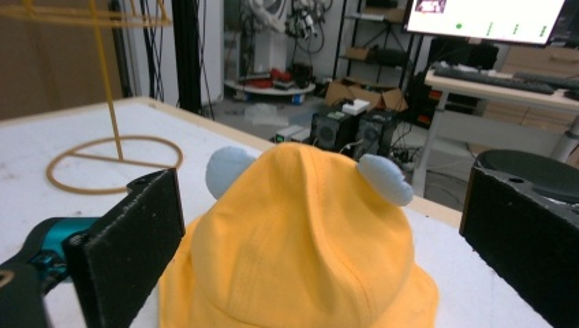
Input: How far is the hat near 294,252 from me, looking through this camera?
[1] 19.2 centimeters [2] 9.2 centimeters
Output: [1]
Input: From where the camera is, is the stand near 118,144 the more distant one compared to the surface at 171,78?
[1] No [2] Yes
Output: [1]
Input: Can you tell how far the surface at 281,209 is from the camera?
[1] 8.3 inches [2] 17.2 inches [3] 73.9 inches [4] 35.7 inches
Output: [1]
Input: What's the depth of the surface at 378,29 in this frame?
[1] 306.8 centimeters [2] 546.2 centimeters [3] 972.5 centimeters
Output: [1]
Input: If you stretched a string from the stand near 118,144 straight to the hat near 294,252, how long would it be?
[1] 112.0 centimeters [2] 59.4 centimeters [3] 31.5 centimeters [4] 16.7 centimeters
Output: [3]
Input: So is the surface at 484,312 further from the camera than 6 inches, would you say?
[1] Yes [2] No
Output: [1]
